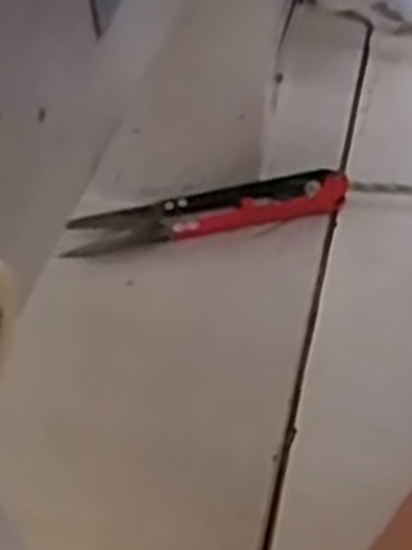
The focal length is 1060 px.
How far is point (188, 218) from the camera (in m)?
0.391
